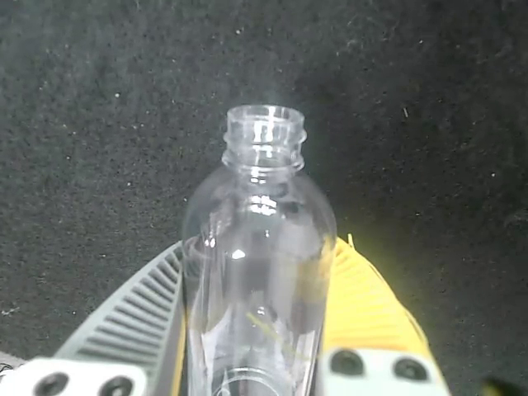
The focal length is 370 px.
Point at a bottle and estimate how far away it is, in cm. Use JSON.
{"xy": [279, 301], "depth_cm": 10.1}
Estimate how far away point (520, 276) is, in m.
0.158
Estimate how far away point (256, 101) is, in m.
0.127
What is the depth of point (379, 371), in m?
0.075
